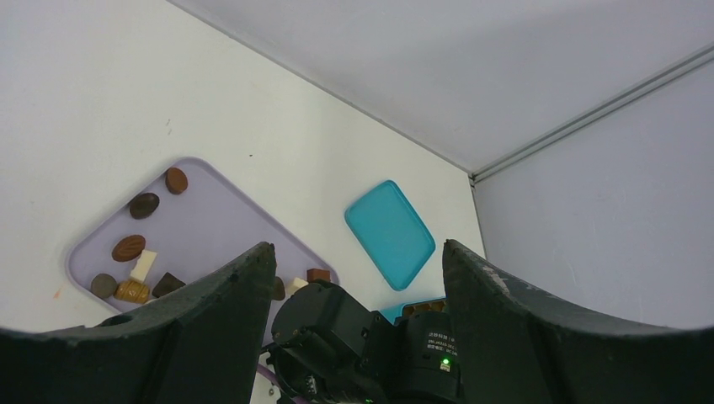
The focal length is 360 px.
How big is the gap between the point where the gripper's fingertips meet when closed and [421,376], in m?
0.156

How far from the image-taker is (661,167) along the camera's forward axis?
772mm

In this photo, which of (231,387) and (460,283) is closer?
(231,387)

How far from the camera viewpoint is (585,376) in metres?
0.056

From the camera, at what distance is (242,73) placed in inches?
25.53

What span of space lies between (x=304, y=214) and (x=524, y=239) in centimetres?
64.0

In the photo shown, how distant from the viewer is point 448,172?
3.275 ft

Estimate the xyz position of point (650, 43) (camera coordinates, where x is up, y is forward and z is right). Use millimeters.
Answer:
(328, 739, 590)

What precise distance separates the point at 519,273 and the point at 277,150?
0.695 meters

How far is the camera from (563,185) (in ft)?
3.032

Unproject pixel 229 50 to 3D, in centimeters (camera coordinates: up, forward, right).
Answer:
(27.5, 65.2, -24.0)

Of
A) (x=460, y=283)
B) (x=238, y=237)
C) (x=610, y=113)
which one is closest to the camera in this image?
(x=460, y=283)

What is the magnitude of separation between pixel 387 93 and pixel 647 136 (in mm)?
591

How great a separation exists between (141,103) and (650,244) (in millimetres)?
963

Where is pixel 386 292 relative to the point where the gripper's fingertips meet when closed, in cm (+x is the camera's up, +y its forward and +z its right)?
(-14.2, 50.6, 4.4)

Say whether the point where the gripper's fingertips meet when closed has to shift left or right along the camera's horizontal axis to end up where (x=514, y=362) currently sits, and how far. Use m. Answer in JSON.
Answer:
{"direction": "right", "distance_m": 0.036}

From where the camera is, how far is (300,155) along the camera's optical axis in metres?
0.658

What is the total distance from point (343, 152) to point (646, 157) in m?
0.671

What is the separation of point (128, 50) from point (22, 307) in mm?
368

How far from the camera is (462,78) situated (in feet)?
2.661

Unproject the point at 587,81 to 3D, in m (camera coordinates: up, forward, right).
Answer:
(0.278, 0.822, 0.512)

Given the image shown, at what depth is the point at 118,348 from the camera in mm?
52

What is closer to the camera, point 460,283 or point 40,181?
point 460,283

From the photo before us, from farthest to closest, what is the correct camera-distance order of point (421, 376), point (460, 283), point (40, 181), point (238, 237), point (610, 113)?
point (610, 113) > point (238, 237) > point (40, 181) > point (421, 376) > point (460, 283)

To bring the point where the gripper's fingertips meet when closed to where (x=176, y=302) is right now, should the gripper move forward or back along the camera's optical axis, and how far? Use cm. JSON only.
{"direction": "back", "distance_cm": 6.4}

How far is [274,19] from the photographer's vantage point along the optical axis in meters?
0.673

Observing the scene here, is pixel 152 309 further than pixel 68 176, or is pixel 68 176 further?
pixel 68 176
